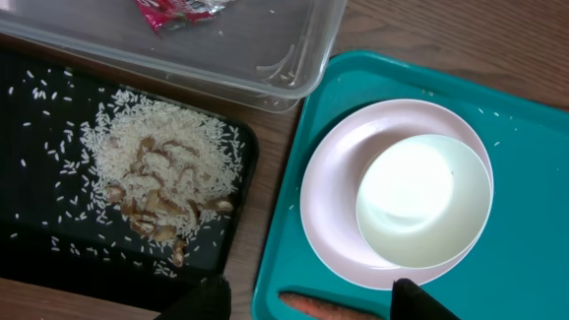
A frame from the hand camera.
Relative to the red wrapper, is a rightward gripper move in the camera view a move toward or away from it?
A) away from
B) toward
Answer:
A) away from
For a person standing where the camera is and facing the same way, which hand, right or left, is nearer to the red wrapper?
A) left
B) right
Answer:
A) left
